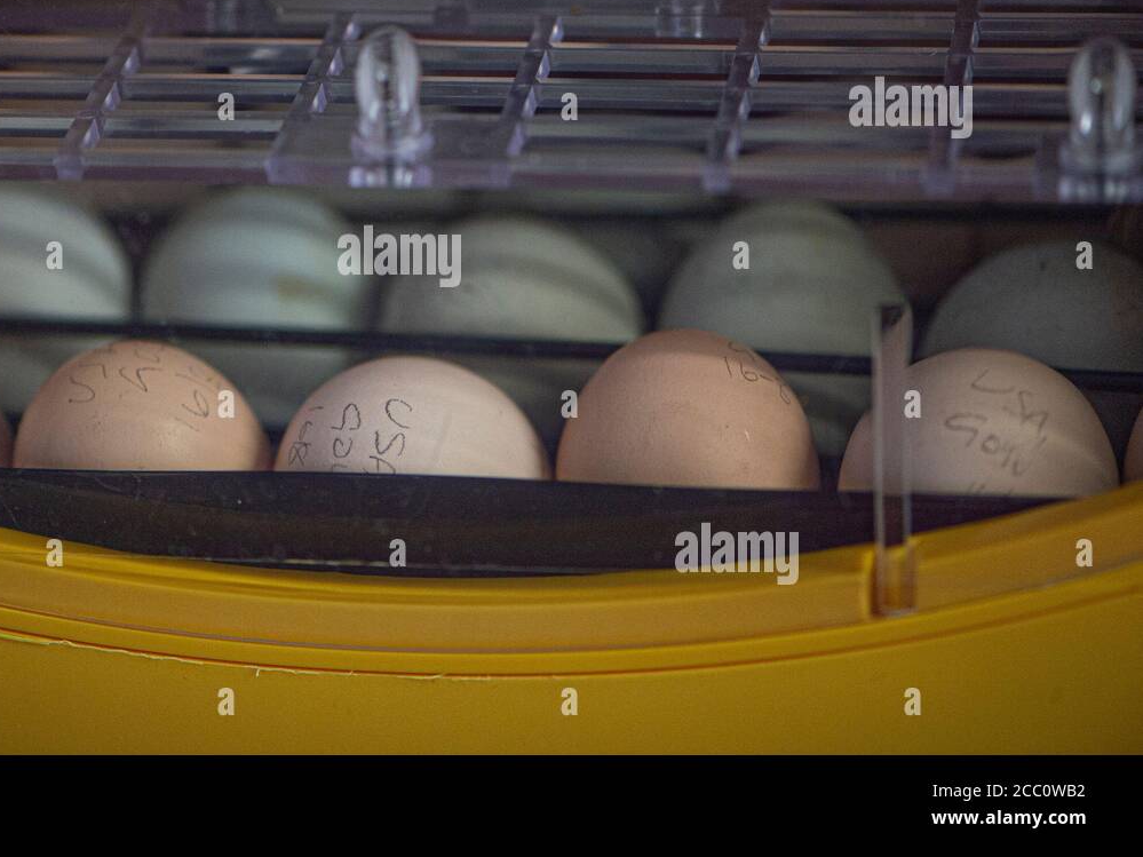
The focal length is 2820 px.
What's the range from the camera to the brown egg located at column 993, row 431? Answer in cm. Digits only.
52.3
